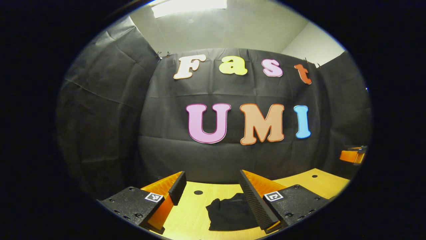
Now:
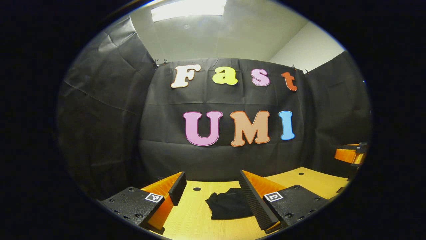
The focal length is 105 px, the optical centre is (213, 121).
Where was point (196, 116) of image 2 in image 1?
[201, 109]
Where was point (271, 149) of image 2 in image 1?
[285, 148]
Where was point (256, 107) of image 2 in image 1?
[269, 100]
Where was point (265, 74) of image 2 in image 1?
[277, 65]
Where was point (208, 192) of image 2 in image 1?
[211, 196]
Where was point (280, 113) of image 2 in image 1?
[295, 107]
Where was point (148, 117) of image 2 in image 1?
[149, 111]
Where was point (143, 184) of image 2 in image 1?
[143, 184]
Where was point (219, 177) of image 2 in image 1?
[225, 180]
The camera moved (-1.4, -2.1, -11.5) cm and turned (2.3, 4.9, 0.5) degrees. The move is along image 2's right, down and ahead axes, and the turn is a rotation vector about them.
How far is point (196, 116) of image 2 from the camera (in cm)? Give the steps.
In image 1: (201, 109)
Lens distortion: small
With the camera's turn undone = (201, 109) rotated by (-2.3, -4.9, -0.5) degrees = (192, 113)
Parallax in x = 192 − 196 = -4 px, too small to triangulate
Depth by eye ≈ 86.4 cm
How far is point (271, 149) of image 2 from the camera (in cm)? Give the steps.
In image 1: (285, 148)
Lens distortion: too large to triangulate
Depth by eye ≈ 76.2 cm
